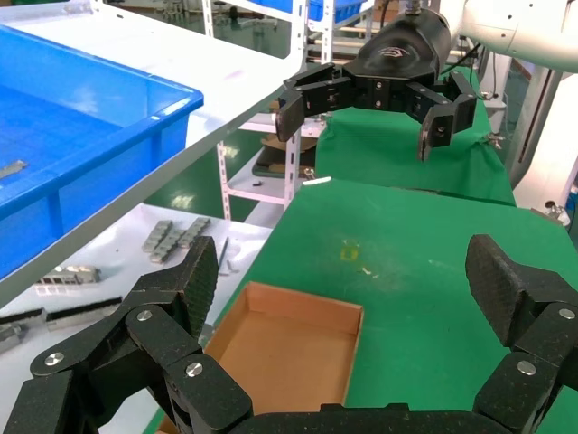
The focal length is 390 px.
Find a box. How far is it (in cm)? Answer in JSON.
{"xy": [282, 345], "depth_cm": 56.2}
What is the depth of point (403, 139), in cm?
122.9
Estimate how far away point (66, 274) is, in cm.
80.4
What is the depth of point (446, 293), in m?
0.668
